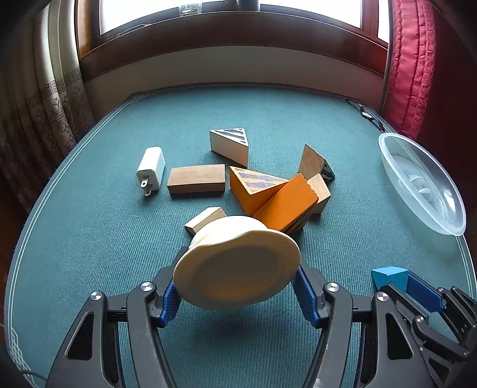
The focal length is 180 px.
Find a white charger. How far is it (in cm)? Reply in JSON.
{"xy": [151, 169], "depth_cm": 16.9}
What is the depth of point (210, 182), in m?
0.179
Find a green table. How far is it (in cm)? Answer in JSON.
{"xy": [89, 239], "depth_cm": 14.7}
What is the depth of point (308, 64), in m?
0.405
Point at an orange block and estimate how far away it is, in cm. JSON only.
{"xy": [286, 203], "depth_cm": 14.7}
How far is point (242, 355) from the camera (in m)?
0.095
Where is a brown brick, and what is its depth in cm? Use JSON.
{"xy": [196, 179], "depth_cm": 18.1}
